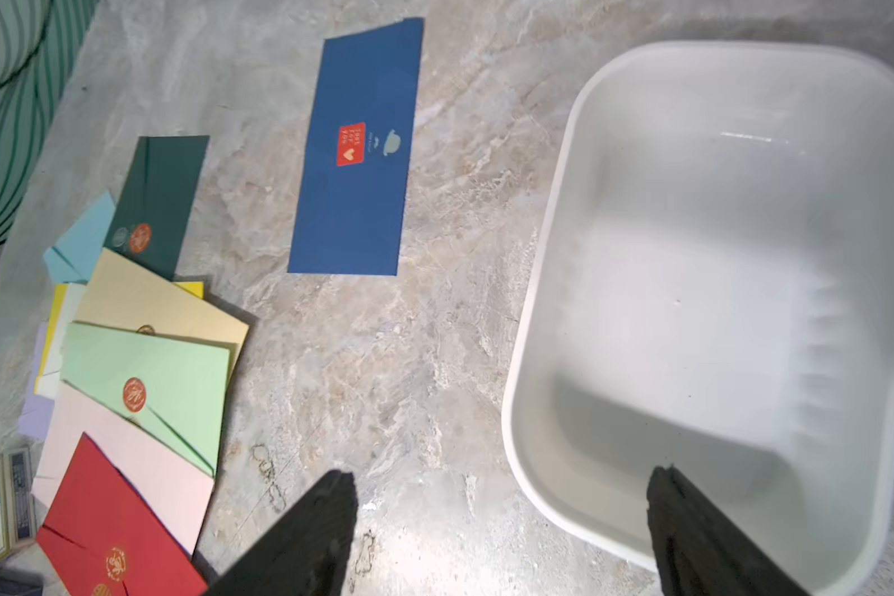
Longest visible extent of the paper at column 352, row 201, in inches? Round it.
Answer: around 8in
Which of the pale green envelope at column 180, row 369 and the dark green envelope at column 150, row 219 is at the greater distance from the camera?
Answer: Farther: the dark green envelope
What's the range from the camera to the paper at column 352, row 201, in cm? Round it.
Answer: Somewhere near 32cm.
